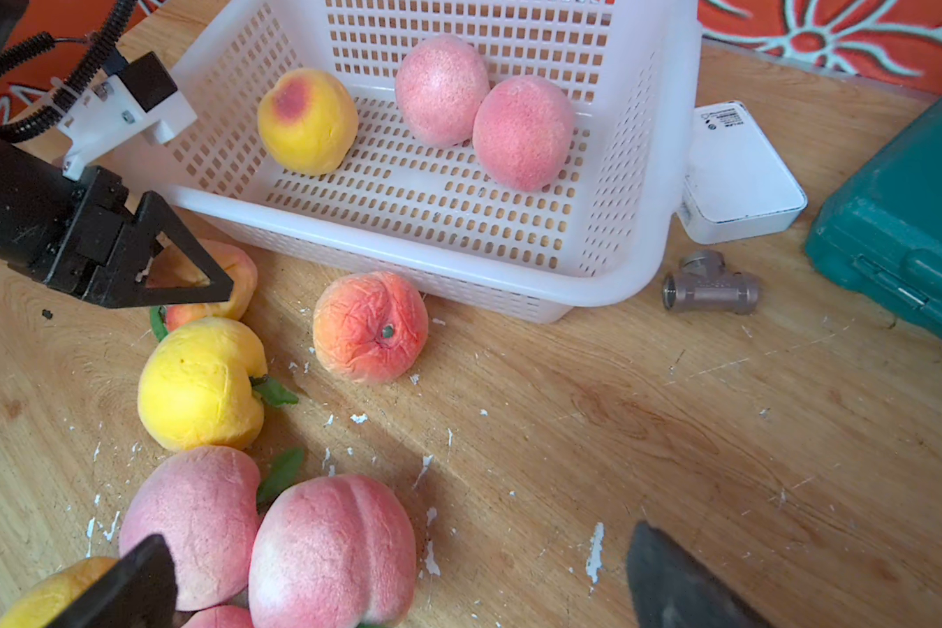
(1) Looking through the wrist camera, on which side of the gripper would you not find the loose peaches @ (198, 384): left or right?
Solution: right
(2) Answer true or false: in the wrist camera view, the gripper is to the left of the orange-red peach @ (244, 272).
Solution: false
